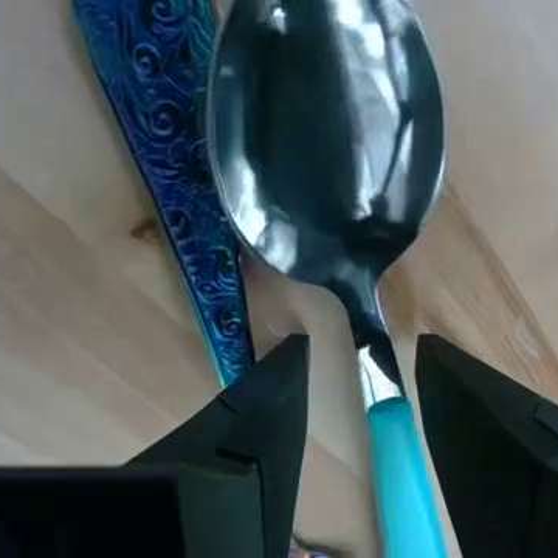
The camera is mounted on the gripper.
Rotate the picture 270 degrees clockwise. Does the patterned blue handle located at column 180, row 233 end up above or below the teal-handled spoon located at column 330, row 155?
below

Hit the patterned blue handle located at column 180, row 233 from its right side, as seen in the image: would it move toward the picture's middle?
no

